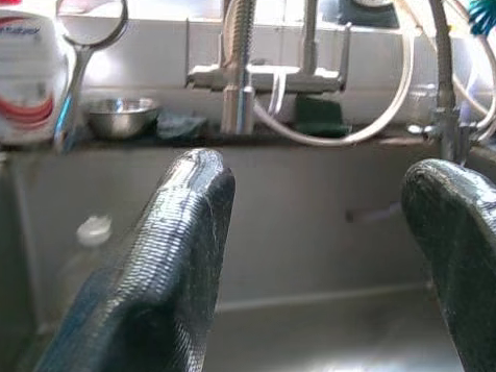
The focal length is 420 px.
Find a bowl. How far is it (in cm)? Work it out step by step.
Location: (115, 119)
Edges: (88, 118), (156, 118)
Apparent size = 156 - 88 = 68 px
Actual size ≈ 7.2 cm
Depth = focal length * actual size / apparent size = 420 * 7.2 / 68 = 44.5 cm
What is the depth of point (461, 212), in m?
0.075
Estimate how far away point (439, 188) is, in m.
0.086
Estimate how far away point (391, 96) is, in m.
0.584
